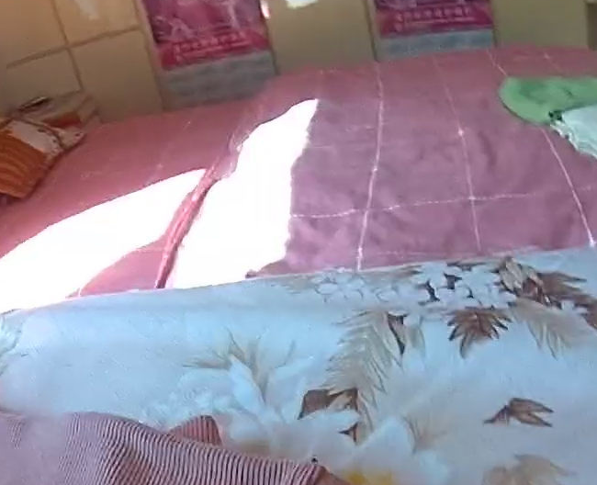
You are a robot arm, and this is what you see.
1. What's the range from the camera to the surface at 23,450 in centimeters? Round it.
19 cm, roughly.
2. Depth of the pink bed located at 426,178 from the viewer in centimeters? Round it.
About 101 cm from the camera.
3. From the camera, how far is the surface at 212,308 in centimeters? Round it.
31 cm from the camera.
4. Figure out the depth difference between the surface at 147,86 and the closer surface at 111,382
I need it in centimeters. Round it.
Roughly 205 cm farther from the camera.
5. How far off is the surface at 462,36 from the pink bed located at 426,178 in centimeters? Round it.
They're about 136 cm apart.
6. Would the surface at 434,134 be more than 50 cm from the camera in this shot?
yep
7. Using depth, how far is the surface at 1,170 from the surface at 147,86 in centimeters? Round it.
That's roughly 88 cm.
